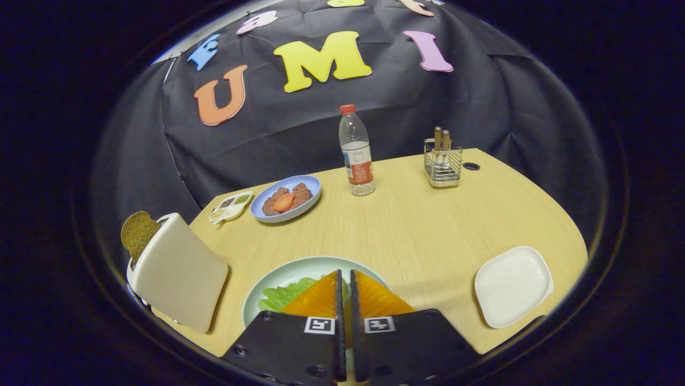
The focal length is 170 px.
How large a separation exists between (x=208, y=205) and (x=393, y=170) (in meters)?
0.817

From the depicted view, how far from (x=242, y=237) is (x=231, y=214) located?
0.142m

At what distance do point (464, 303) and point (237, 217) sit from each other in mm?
599

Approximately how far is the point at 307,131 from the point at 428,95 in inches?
21.93

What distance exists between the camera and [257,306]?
0.554ft

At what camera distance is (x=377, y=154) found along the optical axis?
0.715 meters

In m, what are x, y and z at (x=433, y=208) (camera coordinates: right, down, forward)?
(0.178, 0.028, 0.326)

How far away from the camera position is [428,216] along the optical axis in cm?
30.9

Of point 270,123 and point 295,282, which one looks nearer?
point 295,282

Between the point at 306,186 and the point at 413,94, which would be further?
the point at 413,94

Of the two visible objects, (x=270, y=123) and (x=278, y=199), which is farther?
(x=270, y=123)

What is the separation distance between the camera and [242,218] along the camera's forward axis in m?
0.450

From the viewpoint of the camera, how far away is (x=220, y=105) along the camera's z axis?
519mm

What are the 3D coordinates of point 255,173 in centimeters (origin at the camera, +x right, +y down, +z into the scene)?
(-43.7, -12.1, 72.5)

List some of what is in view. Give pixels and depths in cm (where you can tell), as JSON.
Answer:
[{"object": "small white seasoning dish", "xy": [231, 206], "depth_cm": 49.1}, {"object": "water bottle", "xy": [356, 153]}, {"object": "brown bread slice", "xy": [137, 231]}, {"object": "wooden table", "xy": [417, 236], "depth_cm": 27.2}, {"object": "pale green plate", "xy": [278, 274], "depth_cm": 23.0}, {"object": "cream toaster", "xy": [180, 270]}]

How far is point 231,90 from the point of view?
496 millimetres

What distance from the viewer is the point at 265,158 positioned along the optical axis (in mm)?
697

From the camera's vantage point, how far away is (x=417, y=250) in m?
0.246
